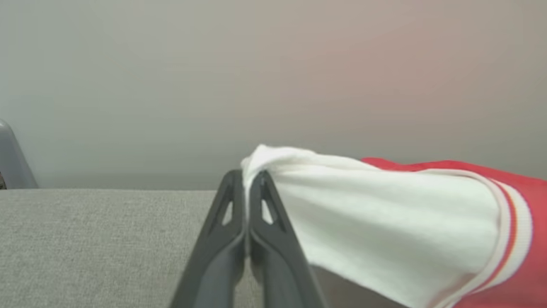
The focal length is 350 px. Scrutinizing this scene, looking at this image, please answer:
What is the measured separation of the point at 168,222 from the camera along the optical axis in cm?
26.1

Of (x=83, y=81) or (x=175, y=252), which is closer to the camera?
(x=175, y=252)

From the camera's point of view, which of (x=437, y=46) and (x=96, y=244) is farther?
(x=437, y=46)

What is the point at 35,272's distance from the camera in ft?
0.668

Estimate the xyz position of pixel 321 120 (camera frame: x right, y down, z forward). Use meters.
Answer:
(0.065, -0.047, 0.485)

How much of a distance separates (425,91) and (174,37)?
0.322 m

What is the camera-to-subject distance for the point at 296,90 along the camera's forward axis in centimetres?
45.1

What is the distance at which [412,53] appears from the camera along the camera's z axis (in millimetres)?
429

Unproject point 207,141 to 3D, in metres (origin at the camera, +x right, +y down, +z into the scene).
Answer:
(-0.096, -0.018, 0.497)

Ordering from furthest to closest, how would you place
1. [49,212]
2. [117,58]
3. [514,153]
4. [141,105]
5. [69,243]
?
[514,153]
[141,105]
[117,58]
[49,212]
[69,243]

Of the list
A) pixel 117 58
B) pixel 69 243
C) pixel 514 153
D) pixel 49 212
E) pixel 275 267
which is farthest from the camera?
pixel 514 153

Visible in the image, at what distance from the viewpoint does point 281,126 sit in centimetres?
48.7

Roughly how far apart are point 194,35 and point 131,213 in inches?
8.98

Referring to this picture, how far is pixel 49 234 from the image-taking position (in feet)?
0.753

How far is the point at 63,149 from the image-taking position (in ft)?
1.612

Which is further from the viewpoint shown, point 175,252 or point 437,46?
point 437,46

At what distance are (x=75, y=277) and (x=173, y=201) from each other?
0.313ft

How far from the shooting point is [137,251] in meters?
0.232

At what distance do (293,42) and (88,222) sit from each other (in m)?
0.294

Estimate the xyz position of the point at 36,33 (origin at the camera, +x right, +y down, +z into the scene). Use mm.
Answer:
(-279, -143, 376)

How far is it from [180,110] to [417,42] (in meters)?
0.303

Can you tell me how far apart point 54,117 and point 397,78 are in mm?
464

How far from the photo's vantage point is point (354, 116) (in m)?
0.484
